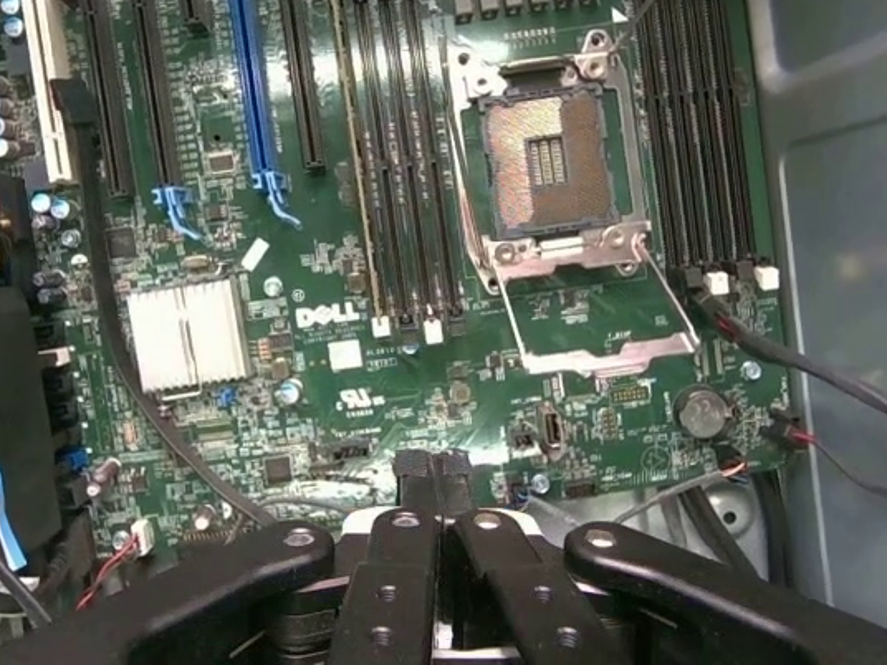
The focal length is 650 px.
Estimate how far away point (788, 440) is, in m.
0.255
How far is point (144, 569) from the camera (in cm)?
28.1
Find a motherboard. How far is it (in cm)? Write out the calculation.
Pixel: (419, 202)
Edges: (35, 231), (758, 136)
Apparent size = sqrt((758 - 35)**2 + (231 - 136)**2) = 729 px
Actual size ~ 30.6 cm
Distance from the camera = focal length * actual size / apparent size = 650 * 30.6 / 729 = 27.3 cm
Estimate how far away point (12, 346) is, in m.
0.239
